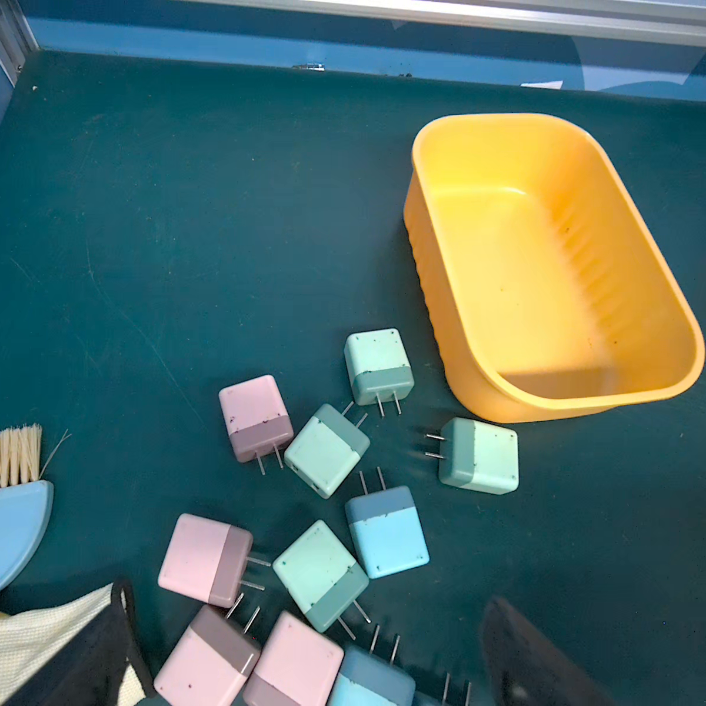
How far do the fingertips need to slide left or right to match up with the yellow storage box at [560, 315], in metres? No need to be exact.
For the yellow storage box at [560, 315]: 0.21 metres to the right.
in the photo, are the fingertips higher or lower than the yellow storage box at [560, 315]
In the photo, the fingertips appear lower than the yellow storage box at [560, 315].
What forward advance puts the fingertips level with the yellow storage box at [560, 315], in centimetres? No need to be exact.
25 centimetres more.
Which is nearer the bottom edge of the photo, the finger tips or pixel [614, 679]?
Pixel [614, 679] is nearer the bottom of the photo than the finger tips.
